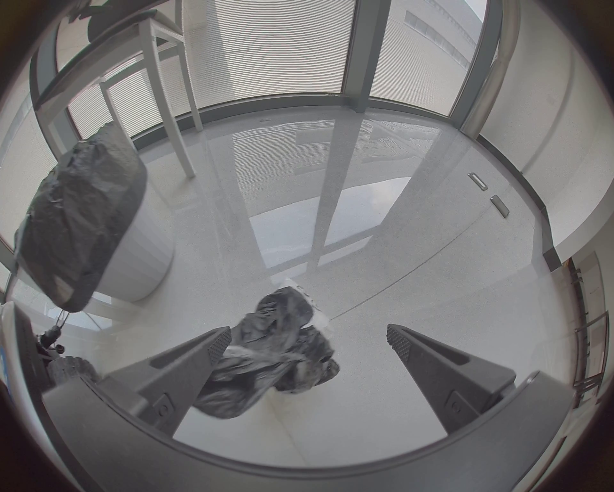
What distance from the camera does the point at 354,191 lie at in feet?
1.30

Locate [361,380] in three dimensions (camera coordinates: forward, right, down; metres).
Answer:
(0.195, 0.080, 0.196)

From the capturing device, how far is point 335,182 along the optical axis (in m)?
0.41

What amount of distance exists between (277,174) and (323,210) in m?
0.17

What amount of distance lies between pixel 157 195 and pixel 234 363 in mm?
519

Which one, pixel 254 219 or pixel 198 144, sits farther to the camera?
pixel 198 144

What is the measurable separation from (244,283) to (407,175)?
0.56 m

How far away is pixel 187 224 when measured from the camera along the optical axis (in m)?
0.32

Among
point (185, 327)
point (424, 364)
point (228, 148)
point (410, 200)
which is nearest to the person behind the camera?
point (424, 364)

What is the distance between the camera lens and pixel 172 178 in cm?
39.8

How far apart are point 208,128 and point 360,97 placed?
797 mm

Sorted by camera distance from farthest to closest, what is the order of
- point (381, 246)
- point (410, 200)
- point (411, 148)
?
point (411, 148) > point (410, 200) > point (381, 246)

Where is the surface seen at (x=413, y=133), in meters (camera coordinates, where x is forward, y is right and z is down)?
(0.715, 0.600, -0.634)

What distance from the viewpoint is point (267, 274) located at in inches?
10.81

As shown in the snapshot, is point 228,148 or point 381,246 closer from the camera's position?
point 381,246

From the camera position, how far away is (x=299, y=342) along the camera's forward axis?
0.10 meters

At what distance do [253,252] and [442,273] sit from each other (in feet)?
1.27

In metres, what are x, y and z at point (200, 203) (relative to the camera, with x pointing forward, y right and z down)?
(0.350, -0.252, -0.102)

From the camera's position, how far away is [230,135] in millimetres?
541

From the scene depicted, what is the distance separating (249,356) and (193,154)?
65.0 cm

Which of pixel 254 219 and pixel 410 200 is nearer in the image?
pixel 254 219

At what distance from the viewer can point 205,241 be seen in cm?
30.0

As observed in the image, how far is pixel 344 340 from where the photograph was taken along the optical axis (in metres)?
0.23
